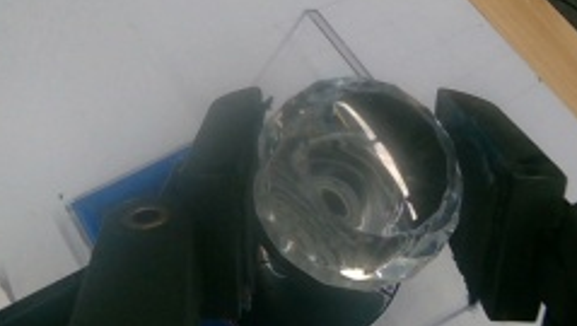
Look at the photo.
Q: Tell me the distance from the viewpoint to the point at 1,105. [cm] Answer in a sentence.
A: In this image, the depth of the point at 1,105 is roughly 27.1 centimetres.
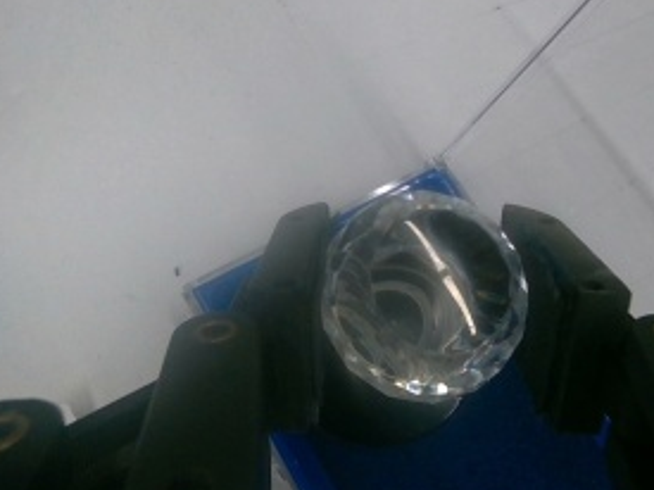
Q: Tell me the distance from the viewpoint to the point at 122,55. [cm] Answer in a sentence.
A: In this image, the depth of the point at 122,55 is roughly 18.2 centimetres.
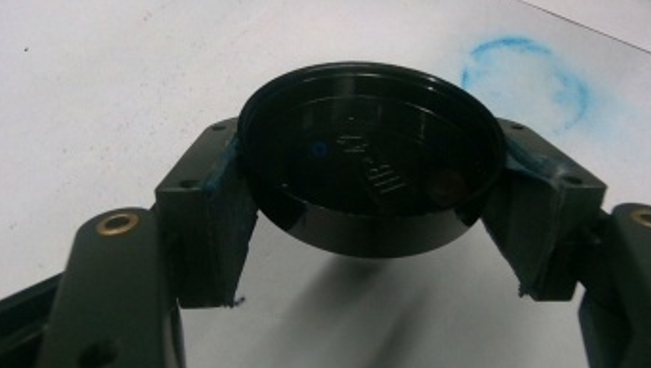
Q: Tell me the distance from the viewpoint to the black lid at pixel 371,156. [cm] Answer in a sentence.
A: In this image, the depth of the black lid at pixel 371,156 is roughly 10.0 centimetres.
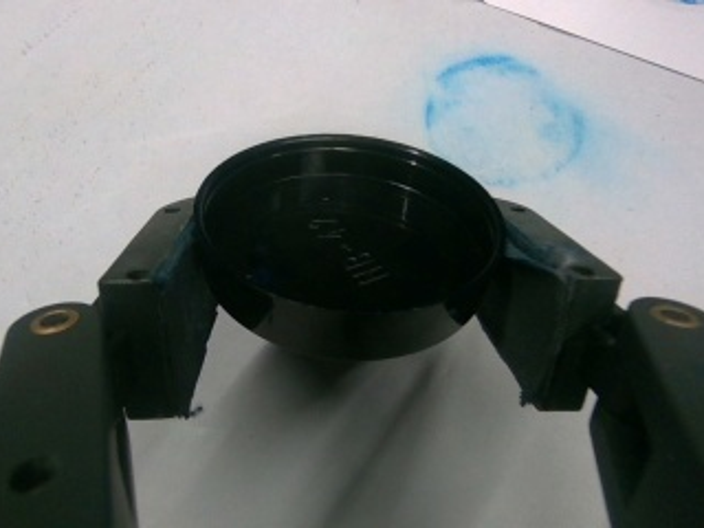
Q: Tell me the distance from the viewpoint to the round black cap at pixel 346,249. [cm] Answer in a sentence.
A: In this image, the depth of the round black cap at pixel 346,249 is roughly 8.8 centimetres.
